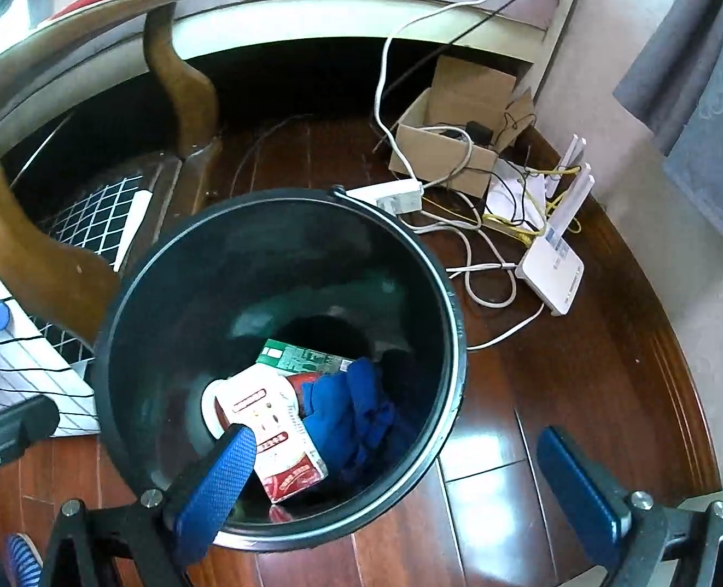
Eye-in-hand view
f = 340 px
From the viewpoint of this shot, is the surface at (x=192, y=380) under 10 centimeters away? nope
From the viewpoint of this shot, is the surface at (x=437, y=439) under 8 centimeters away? nope
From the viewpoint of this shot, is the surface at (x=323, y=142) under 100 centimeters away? yep
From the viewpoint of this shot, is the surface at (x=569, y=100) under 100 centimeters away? yep
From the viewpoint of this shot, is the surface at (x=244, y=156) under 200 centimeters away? yep
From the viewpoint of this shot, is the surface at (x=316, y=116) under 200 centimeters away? yep
